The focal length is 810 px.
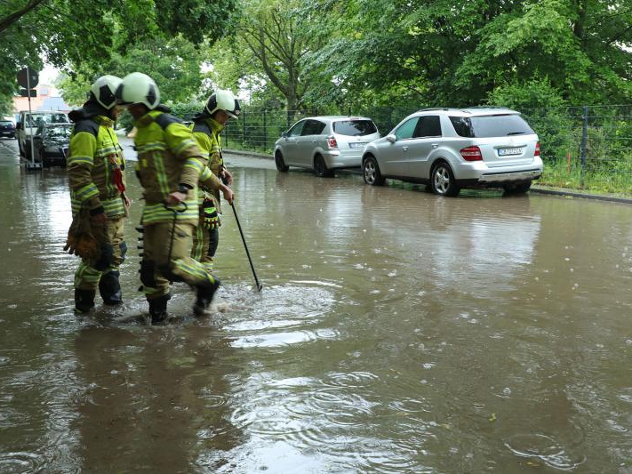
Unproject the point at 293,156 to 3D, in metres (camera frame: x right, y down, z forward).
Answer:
(-0.64, -2.32, 23.44)

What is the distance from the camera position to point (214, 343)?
5568 mm

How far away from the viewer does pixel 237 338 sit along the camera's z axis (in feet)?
18.7

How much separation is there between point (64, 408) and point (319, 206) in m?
10.2

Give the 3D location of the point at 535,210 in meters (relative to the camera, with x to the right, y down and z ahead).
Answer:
(3.80, -0.46, 14.01)

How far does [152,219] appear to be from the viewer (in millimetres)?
5748

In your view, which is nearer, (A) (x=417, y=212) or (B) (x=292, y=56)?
(A) (x=417, y=212)

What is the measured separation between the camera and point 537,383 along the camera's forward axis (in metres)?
4.74

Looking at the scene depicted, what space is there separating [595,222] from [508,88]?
853 cm

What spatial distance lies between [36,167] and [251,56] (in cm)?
1890

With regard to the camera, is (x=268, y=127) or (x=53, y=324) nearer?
(x=53, y=324)

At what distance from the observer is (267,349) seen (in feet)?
17.7

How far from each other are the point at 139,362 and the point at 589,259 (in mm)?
5724

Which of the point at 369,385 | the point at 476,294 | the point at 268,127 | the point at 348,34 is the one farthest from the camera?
the point at 268,127

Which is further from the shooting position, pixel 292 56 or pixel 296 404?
pixel 292 56

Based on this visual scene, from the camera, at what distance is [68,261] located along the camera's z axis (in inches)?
347

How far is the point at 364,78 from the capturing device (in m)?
25.4

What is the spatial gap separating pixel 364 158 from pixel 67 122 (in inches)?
605

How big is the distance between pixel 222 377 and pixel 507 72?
19082mm

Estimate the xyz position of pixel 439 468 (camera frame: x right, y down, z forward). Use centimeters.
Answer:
(55, 102, 358)

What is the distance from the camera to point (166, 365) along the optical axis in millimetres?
5076

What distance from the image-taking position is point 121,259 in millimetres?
6585

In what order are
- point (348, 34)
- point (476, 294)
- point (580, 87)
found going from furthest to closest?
point (348, 34), point (580, 87), point (476, 294)
